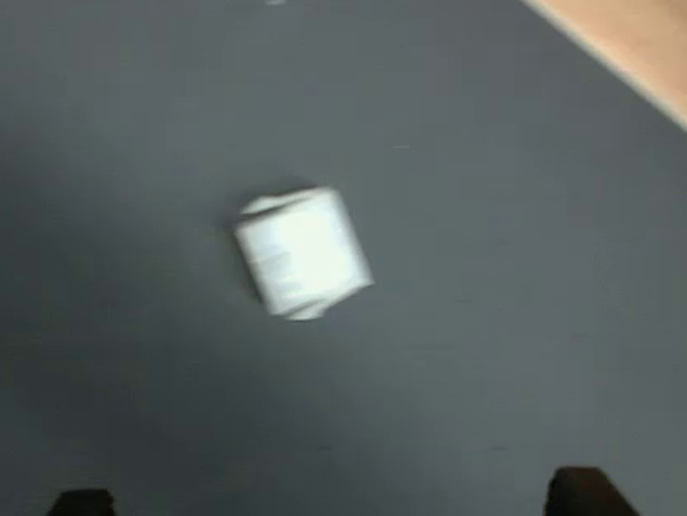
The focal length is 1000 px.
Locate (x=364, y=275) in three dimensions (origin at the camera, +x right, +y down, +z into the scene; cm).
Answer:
(0.5, 0.4, 24.9)

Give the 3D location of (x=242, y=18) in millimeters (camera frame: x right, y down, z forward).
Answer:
(-24, -56, 235)

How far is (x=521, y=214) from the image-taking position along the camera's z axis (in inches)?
10.08

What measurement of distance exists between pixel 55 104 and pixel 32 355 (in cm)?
6.0

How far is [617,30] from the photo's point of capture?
255 mm

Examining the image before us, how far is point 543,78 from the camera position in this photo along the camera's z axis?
0.252 metres

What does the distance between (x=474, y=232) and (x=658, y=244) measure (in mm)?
49

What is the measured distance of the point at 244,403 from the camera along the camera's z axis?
24.8cm

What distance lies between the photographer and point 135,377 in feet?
0.792

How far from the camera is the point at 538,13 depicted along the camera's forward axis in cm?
25.0

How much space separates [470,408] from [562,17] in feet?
0.329

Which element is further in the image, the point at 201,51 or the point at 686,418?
the point at 686,418

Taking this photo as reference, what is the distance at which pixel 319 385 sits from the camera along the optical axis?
251 mm

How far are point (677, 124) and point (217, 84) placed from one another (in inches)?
4.61

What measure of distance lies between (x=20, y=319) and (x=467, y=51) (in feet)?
0.413

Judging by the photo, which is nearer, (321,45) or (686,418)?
(321,45)

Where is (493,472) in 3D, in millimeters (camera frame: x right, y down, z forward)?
(39, 56, 264)

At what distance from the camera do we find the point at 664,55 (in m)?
0.258

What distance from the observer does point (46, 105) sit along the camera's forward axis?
22.9cm

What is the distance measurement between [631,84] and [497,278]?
2.31 inches
